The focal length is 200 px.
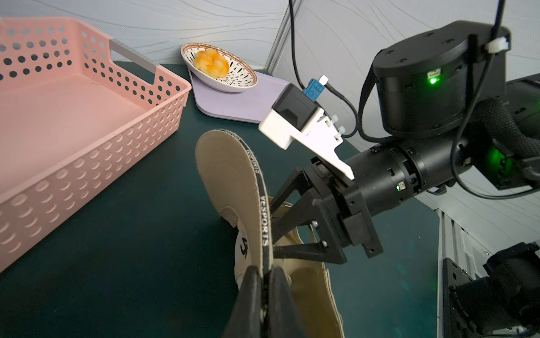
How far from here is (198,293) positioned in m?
0.21

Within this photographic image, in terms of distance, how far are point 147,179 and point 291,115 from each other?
0.21 meters

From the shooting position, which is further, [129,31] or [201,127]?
[129,31]

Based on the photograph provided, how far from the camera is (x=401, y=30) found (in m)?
0.53

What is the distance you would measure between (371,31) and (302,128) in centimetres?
59.9

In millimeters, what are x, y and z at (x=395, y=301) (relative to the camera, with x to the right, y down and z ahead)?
(195, 192, 317)

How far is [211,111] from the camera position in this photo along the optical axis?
417 mm

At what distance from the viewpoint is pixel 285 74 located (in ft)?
2.52

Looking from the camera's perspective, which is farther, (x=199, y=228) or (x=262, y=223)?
(x=199, y=228)

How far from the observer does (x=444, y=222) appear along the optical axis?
1.797ft

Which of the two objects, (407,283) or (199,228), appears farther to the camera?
(407,283)

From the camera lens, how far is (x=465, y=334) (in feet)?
1.05

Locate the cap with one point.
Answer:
(230, 165)

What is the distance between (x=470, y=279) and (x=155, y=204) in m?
0.61

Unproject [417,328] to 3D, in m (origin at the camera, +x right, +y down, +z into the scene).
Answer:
(0.219, 0.221, 0.304)

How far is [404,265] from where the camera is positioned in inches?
14.92

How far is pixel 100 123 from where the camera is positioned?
280mm
